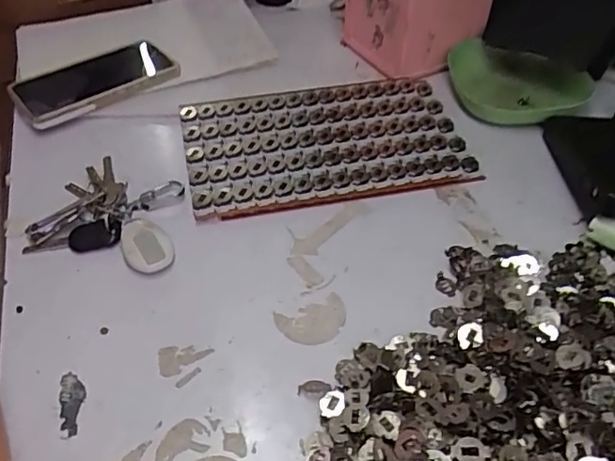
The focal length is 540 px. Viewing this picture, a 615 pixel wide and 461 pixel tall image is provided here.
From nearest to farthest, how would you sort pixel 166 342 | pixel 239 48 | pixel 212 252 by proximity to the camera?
pixel 166 342, pixel 212 252, pixel 239 48

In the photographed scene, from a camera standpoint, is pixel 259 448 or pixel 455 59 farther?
pixel 455 59

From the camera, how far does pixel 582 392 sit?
0.322 metres

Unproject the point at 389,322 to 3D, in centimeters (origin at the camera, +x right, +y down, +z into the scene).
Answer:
(6.1, 6.8, 40.5)

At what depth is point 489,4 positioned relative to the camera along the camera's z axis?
1.894 feet

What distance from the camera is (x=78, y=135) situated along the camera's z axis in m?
0.573

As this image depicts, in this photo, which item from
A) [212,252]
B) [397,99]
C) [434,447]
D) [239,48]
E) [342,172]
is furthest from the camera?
[239,48]

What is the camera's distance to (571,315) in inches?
15.55

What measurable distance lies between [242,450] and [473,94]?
46.1cm

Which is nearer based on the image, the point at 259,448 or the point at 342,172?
the point at 259,448

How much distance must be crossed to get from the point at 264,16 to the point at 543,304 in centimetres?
48.5

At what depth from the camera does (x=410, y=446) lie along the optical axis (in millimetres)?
318

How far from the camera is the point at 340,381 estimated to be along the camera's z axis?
0.374m

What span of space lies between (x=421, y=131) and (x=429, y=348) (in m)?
0.238

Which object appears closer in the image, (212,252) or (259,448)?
(259,448)

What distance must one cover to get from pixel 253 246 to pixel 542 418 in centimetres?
25.0

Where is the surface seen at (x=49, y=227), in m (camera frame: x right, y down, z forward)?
(-0.217, -0.003, 0.459)

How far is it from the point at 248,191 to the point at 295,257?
8.1cm

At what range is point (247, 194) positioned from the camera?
1.595 feet

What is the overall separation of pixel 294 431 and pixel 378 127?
0.998 ft

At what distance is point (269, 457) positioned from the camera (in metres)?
0.343

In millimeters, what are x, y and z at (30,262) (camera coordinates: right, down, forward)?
(-223, 26, 439)

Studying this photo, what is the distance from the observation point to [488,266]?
440mm
